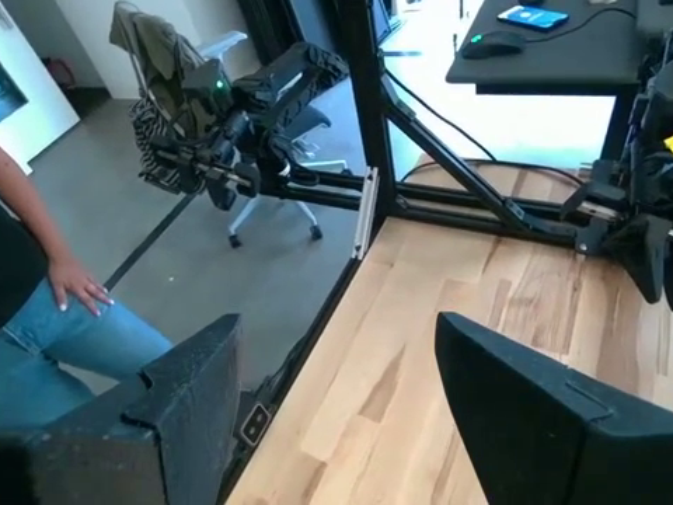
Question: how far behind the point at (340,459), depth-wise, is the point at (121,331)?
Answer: 51.8 cm behind.

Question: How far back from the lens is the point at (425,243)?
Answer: Somewhere near 76.9 cm.

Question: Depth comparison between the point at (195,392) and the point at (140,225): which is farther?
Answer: The more distant is the point at (140,225).

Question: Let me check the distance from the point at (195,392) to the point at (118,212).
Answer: I'd say 285.8 cm.

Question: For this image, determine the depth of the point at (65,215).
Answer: Close to 271.4 cm.

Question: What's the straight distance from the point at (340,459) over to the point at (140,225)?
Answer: About 224.8 cm, straight-line.

